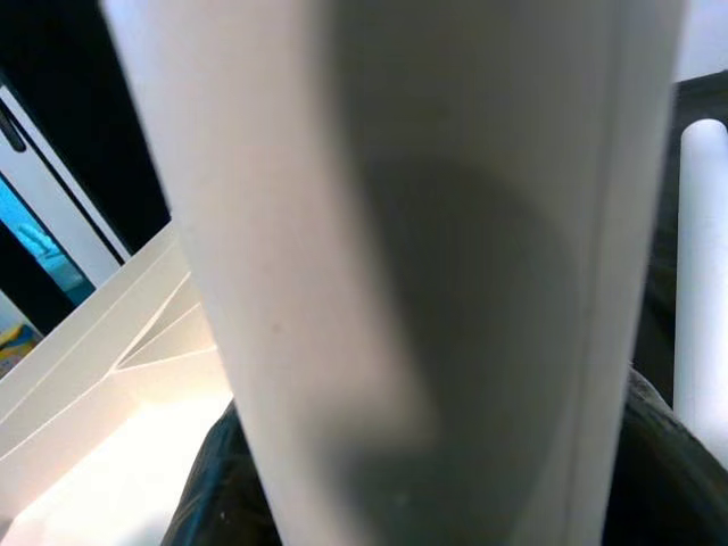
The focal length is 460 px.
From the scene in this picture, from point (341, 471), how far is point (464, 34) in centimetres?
5.0

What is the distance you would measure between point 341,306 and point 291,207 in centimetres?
1.1

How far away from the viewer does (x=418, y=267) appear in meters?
0.046

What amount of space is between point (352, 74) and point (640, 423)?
0.060 metres

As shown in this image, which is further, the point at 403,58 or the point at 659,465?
the point at 659,465

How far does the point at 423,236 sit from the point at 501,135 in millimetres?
12

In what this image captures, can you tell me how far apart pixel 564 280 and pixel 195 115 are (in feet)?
0.140

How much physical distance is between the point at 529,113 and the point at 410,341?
0.083ft

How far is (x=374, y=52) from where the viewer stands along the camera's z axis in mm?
41

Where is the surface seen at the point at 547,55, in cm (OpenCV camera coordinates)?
(1.7, -1.9, 4.1)

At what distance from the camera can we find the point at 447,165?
1.69 inches

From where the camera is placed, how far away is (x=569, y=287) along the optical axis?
50 mm

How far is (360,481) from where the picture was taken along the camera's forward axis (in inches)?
2.26

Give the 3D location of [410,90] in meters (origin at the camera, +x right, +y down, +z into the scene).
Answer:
(0.004, -0.016, 0.041)

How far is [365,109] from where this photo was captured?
0.042m

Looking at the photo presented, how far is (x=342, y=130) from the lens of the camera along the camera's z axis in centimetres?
4.2

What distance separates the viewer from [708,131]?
43.9 centimetres

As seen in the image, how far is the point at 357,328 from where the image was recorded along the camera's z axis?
49mm

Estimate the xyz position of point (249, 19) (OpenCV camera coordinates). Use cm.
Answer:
(-1.0, -2.2, 4.1)
